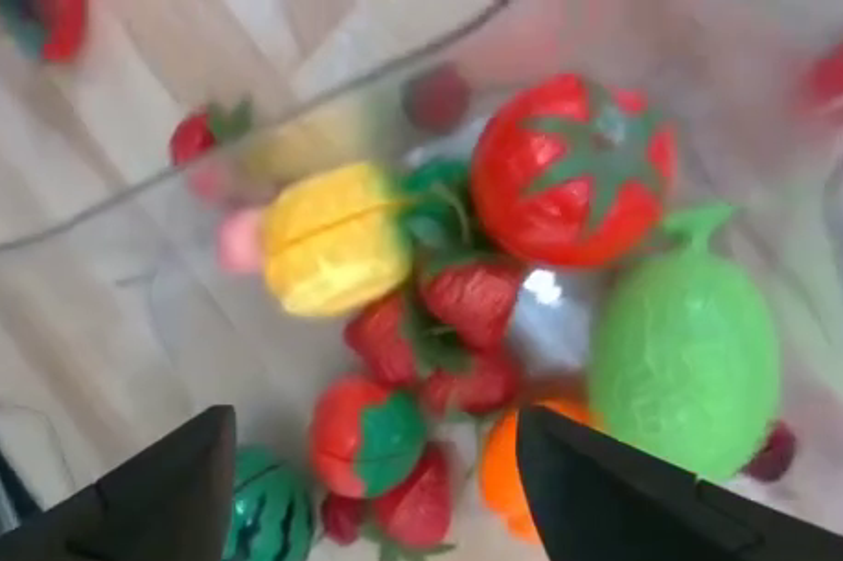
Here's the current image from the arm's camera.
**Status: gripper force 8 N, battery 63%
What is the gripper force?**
8 N

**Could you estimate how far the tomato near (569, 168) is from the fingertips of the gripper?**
Close to 93 mm.

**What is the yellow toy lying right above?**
Some red toy strawberries

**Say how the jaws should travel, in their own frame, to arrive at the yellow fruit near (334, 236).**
Looks like 11 mm to the left, 15 mm up and 98 mm forward.

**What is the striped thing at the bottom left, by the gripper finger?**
It is a green toy watermelon with dark stripes.

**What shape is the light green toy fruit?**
It is a rounded oval with a short stem.

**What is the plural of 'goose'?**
Geese

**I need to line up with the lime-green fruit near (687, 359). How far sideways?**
Approximately 84 mm to the right.

